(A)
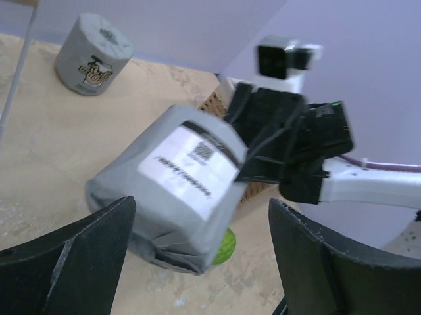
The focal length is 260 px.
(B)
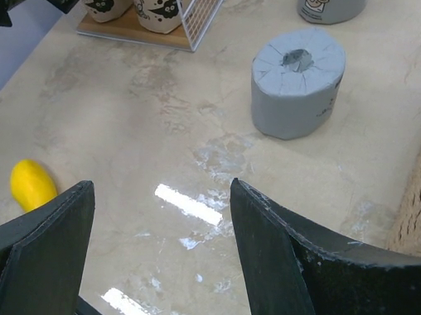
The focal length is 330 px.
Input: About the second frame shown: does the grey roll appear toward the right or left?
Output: right
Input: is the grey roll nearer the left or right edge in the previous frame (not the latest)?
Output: left
